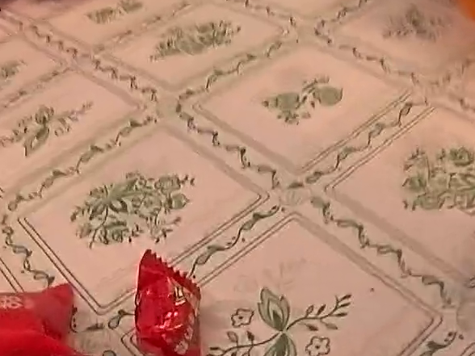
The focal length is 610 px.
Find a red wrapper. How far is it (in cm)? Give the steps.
Location: (166, 294)
Edges: (136, 321), (198, 319)
Apparent size = √((198 − 136)² + (321 − 319)²) = 62 px
Real size ≈ 2.0 cm
Depth = focal length × real size ÷ apparent size = 610 × 2.0 ÷ 62 = 19.7 cm
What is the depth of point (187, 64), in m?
0.322
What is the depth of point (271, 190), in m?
0.246
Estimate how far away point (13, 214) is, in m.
0.268
